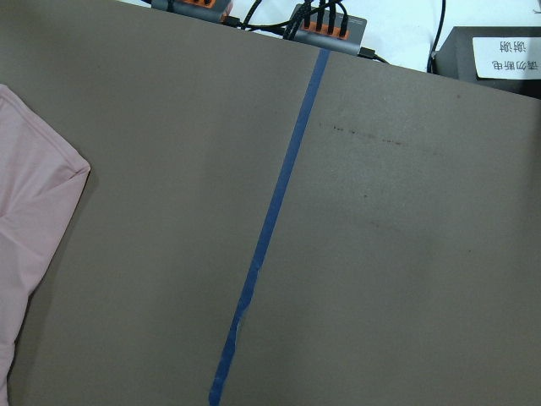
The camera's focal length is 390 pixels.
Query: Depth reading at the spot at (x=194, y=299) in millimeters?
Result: 344
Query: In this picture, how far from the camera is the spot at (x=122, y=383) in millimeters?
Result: 332
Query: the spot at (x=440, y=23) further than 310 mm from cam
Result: Yes.
